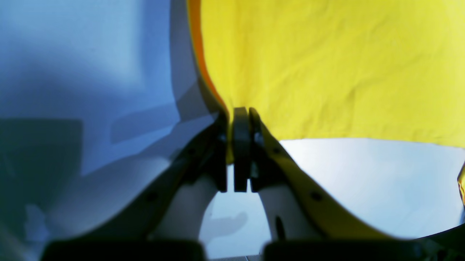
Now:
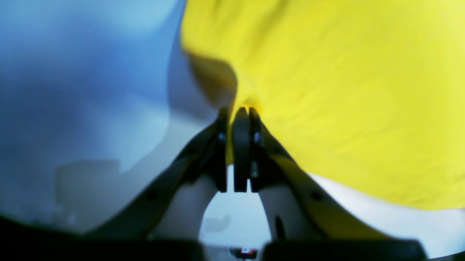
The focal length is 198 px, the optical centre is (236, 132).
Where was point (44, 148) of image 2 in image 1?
out of view
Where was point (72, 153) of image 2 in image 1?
out of view
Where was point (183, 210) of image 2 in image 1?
on the gripper
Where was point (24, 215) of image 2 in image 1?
out of view
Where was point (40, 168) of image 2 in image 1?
out of view
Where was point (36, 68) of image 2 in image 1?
out of view
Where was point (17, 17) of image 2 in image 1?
out of view
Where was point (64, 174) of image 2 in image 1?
out of view
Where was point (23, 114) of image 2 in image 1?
out of view
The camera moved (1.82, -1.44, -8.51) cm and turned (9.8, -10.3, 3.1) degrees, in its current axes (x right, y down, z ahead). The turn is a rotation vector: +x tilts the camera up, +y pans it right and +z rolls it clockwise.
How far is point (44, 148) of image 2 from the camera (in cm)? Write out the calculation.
Same point in image 1: out of view, so can't triangulate
Estimated depth: about 17.1 cm
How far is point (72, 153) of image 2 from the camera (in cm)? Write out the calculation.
Same point in image 1: out of view, so can't triangulate
Estimated depth: about 17.4 cm
